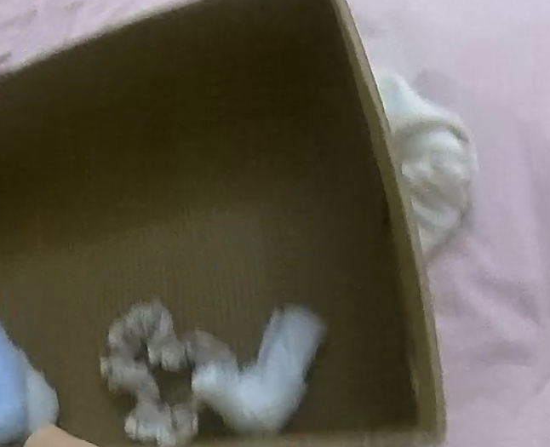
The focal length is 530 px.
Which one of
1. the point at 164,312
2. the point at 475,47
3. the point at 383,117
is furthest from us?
the point at 475,47

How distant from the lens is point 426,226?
0.930 ft

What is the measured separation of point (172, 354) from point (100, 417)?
0.185ft

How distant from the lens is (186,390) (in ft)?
0.822

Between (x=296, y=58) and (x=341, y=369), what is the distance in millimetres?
151

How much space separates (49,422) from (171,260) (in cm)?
11.3

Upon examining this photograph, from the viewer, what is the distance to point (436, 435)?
145 mm

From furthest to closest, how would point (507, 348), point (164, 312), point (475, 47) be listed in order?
point (475, 47) → point (164, 312) → point (507, 348)

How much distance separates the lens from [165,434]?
0.736 feet

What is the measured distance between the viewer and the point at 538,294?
257 mm

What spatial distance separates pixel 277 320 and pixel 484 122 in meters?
0.203

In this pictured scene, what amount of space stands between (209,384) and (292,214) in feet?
0.343

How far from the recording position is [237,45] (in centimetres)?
24.0

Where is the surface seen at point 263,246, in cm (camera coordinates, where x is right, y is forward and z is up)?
(-0.6, 27.9, -1.2)

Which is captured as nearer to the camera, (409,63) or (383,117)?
(383,117)

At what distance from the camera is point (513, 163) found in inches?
12.15

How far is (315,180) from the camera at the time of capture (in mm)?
285

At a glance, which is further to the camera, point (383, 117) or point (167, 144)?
point (167, 144)

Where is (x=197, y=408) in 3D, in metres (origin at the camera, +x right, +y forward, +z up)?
(-0.036, 0.235, -0.087)

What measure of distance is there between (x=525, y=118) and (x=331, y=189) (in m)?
0.163

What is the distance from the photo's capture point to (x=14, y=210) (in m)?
0.324

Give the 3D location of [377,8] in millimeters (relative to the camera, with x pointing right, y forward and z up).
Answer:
(106, 459, 203)

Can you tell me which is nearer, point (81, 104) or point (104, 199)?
point (81, 104)
